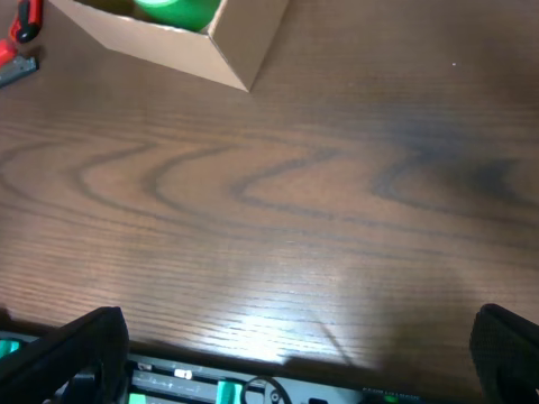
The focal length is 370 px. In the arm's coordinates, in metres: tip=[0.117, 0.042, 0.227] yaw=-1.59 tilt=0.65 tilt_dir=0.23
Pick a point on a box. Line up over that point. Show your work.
Box: pixel (218, 55)
Spot straight below the gripper: (347, 291)
Gap right in the image ≈ -0.101 m
Gap up in the image ≈ 0.197 m
Image right, in the arm's axes = (cos(yaw), sin(yaw)) = (cos(-1.59), sin(-1.59)) = (-0.019, -1.000)
Image up, in the arm's axes = (-sin(yaw), cos(yaw)) = (1.000, -0.019)
Move = gap right × image right + gap up × image up = -0.101 × (-0.019, -1.000) + 0.197 × (1.000, -0.019) = (0.199, 0.097) m
Goal = tip + move = (0.117, 0.042) + (0.199, 0.097) = (0.316, 0.139) m
Distance to move = √(0.199² + 0.097²) = 0.221 m
Lined up already (within 0.02 m)? 0.221 ≥ 0.02, so no
